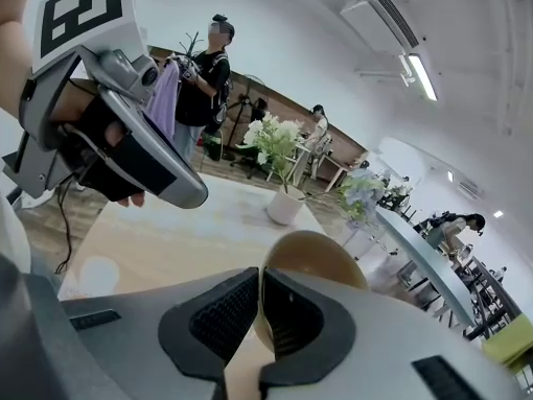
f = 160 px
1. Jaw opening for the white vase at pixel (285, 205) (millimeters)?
78
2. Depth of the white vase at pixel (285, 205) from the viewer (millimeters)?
409
